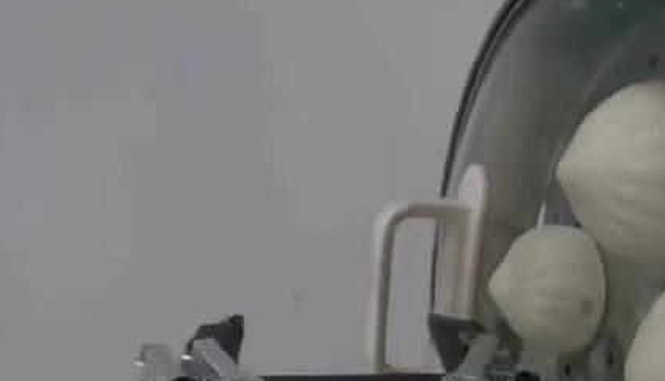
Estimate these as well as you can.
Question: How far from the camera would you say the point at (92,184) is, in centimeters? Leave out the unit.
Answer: 53.7

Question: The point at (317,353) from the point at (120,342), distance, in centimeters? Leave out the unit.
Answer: 21.0

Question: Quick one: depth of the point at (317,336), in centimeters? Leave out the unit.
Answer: 54.0

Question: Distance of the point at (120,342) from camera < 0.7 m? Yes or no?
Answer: yes

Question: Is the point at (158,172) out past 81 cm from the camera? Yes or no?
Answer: no

